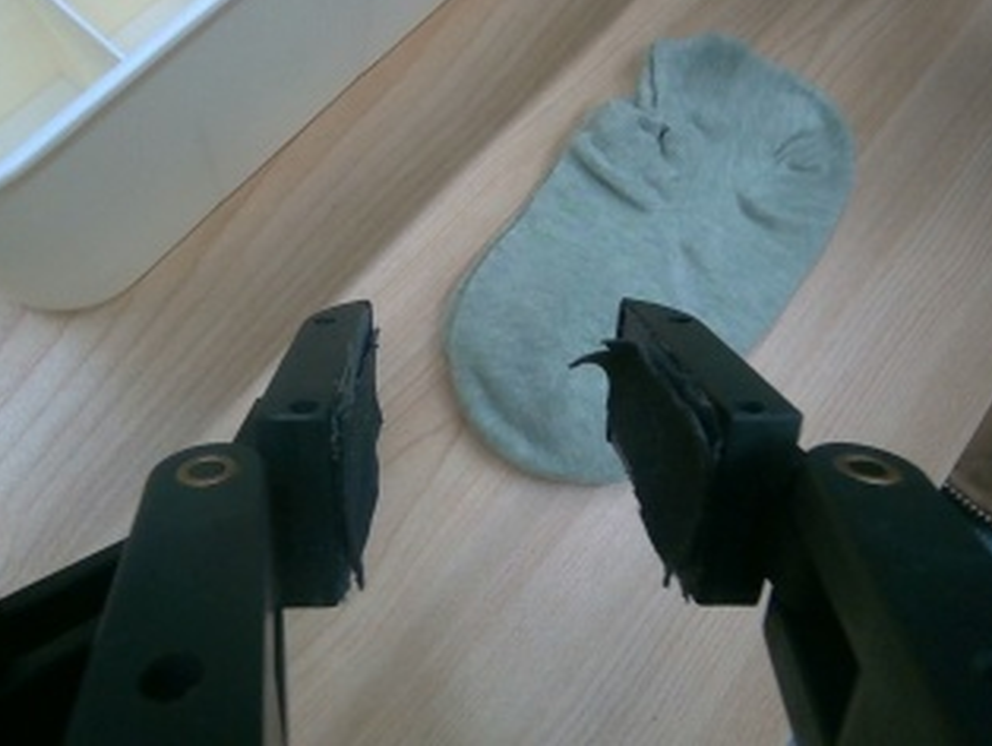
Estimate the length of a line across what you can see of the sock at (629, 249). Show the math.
Physical span ≈ 8.2 cm
Edges: (541, 182), (754, 345)
Apparent span = √((754 − 541)² + (345 − 182)²) = 268 px
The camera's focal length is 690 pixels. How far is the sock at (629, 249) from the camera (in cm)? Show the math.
Depth = focal length × physical span / apparent span = 690 × 8.2 / 268 = 21.1 cm
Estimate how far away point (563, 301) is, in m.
0.199
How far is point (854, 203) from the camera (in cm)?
22.7
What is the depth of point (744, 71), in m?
0.225
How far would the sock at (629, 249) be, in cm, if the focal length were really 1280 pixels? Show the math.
Depth = focal length × physical span / apparent span = 1280 × 8.2 / 268 = 39.2 cm
